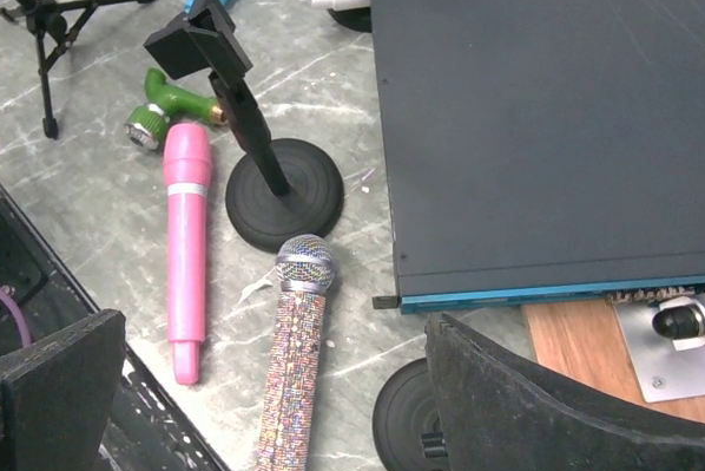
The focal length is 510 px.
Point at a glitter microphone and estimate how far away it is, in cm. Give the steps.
Location: (305, 262)
Edges: (266, 384), (313, 389)
Size in the image = sqrt((313 - 266)^2 + (389 - 384)^2) = 47 px
True size ≈ 3.7 cm
Depth = focal length * true size / size in the image = 510 * 3.7 / 47 = 40.1 cm
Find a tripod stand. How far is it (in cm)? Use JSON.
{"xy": [41, 11], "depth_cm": 52.9}
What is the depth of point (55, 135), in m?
0.552
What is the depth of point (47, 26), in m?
0.541
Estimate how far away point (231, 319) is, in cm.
46.0
